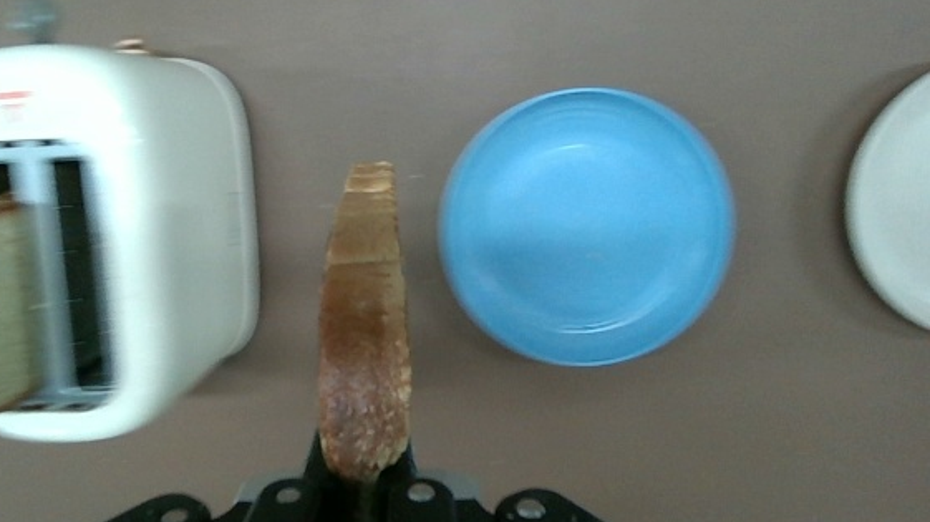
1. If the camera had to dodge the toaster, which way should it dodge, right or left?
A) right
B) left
A)
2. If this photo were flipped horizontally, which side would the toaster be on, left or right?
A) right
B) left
A)
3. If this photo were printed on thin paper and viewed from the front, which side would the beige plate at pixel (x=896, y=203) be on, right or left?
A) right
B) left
A)
